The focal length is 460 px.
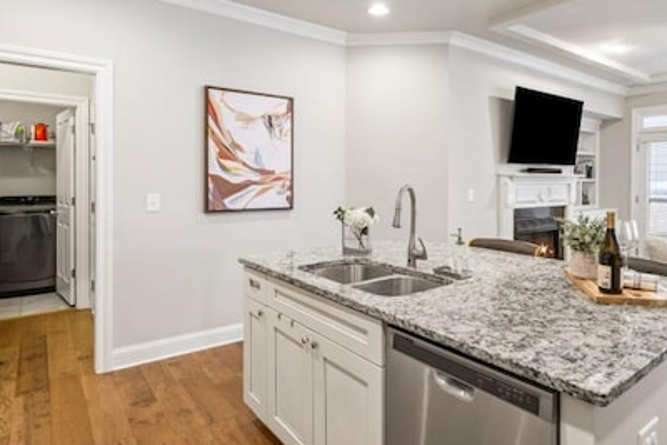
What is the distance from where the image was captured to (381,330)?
1.57 meters

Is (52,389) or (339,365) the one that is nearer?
(339,365)

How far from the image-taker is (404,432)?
1.49m

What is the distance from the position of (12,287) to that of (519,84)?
5.79m

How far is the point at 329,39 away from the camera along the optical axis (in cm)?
420

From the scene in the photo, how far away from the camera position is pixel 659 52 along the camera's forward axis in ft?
15.0

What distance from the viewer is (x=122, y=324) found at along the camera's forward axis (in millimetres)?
3488

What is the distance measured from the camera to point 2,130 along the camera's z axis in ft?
17.8

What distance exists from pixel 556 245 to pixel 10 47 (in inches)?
213

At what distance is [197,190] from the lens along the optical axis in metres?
3.68

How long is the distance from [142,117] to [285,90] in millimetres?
1157

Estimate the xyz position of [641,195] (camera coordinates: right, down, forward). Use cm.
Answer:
(440, -38, 608)

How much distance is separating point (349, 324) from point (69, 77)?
4467mm

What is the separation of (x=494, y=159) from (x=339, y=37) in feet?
6.44

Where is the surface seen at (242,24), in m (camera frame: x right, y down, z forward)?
(-0.71, -1.60, 3.75)

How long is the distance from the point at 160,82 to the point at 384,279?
234 cm

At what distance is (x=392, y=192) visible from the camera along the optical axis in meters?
4.29

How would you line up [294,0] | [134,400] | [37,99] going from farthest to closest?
[37,99]
[294,0]
[134,400]

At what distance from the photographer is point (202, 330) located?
3795mm

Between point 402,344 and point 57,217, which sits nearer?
point 402,344

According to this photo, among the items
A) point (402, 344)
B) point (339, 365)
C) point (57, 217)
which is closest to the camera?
point (402, 344)

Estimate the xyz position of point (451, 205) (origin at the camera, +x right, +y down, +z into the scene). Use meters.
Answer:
(1.10, -0.16, 4.17)

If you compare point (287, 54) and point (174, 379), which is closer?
point (174, 379)
